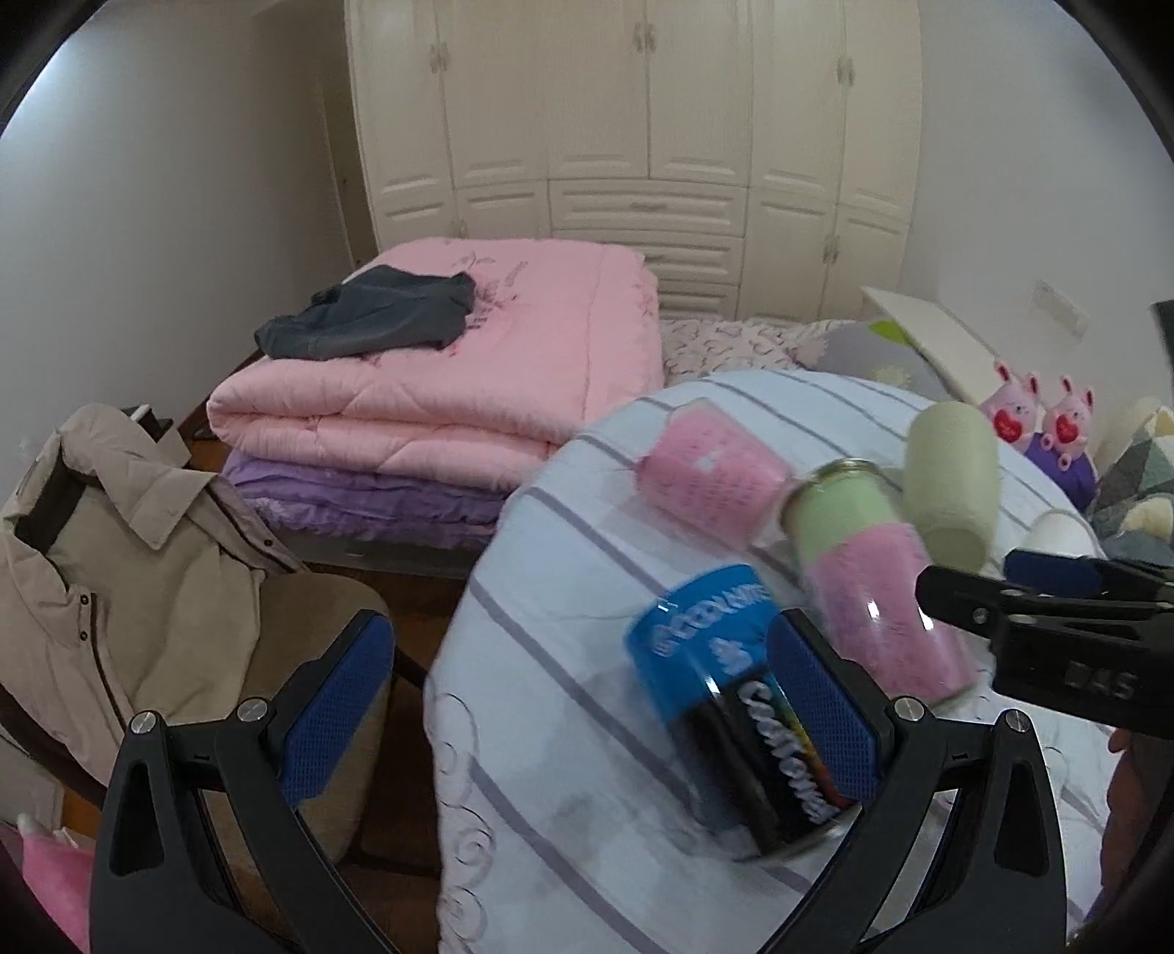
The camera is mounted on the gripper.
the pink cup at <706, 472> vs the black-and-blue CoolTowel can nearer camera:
The black-and-blue CoolTowel can
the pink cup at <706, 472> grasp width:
72 millimeters
